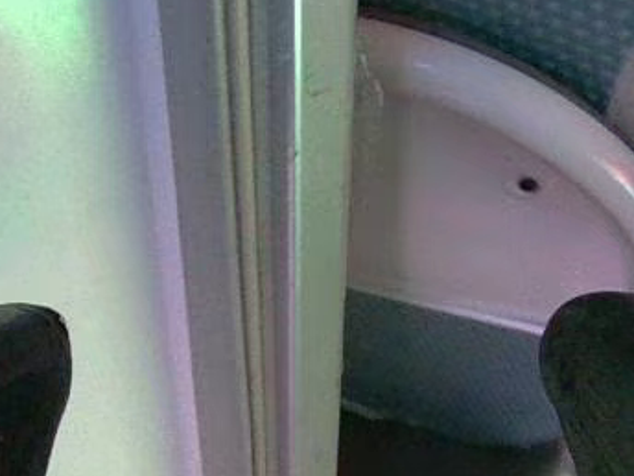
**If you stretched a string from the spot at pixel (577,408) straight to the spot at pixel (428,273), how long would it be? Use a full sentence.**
The direct distance between the spot at pixel (577,408) and the spot at pixel (428,273) works out to 11.9 in.

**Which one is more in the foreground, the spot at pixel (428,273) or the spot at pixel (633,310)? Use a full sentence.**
Of the spot at pixel (633,310) and the spot at pixel (428,273), the one nearer the lens is the spot at pixel (633,310).

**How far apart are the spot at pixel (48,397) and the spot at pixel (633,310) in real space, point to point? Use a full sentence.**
The actual distance between the spot at pixel (48,397) and the spot at pixel (633,310) is close to 2.8 in.

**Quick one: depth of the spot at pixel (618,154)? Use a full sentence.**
In this image, the depth of the spot at pixel (618,154) is roughly 10.8 in.

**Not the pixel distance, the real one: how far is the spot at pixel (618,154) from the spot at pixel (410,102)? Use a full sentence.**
The real-world distance between the spot at pixel (618,154) and the spot at pixel (410,102) is approximately 3.1 in.

